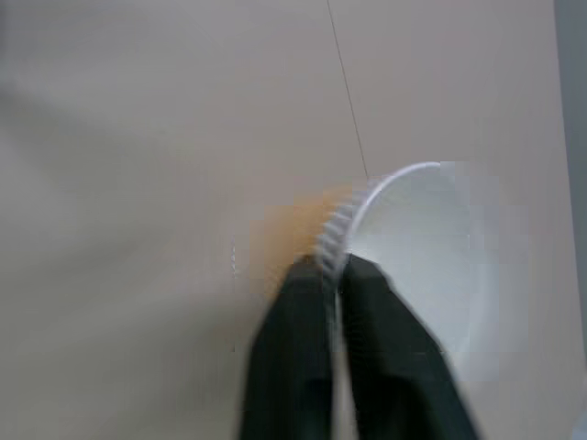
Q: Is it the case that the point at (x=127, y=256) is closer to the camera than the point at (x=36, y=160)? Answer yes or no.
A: No
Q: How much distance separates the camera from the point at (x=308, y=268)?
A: 8.3 centimeters
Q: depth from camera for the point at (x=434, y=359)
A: 6.3 centimeters
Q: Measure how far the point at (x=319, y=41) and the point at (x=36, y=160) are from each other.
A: 18.4 centimeters
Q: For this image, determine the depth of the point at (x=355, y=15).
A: 26.4 centimeters
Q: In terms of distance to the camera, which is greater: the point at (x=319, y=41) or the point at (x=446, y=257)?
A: The point at (x=319, y=41)
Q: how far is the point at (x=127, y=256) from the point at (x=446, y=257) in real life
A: 13.7 centimeters
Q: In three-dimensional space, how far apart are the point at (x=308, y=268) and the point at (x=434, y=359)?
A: 3.2 centimeters
